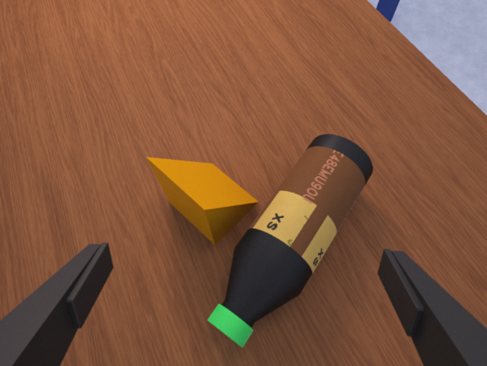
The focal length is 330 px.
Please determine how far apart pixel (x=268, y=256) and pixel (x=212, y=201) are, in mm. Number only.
56
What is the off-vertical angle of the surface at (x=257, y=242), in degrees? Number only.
62
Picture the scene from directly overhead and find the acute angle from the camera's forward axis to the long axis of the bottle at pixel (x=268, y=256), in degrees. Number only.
37
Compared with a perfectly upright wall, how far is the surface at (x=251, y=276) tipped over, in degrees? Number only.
63
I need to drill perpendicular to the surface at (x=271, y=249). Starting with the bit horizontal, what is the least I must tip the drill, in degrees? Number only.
85
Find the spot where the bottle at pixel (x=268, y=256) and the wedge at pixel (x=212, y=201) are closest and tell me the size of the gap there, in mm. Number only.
16
